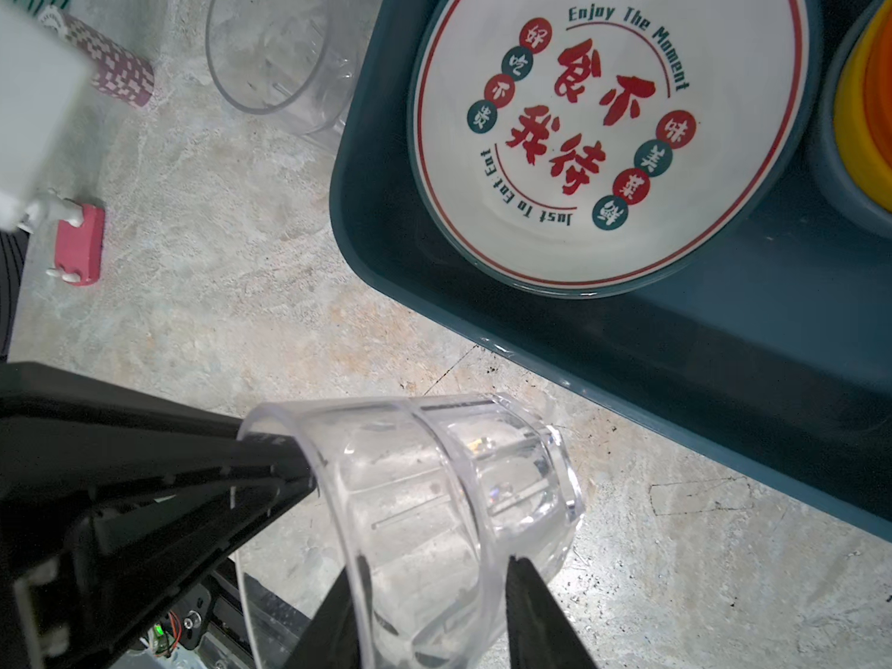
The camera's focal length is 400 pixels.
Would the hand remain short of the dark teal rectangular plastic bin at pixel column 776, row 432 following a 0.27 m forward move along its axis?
No
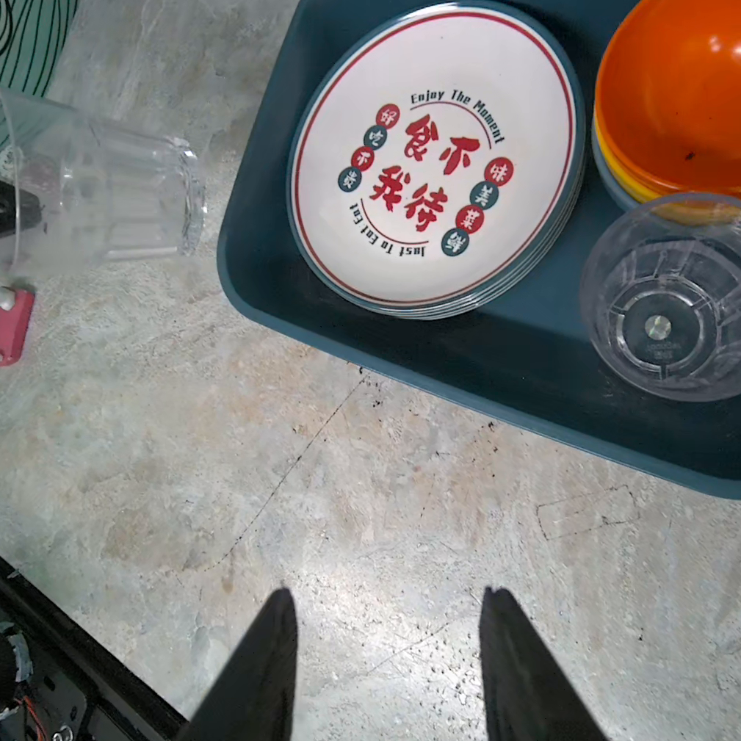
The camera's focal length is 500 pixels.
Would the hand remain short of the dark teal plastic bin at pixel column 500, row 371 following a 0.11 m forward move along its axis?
Yes
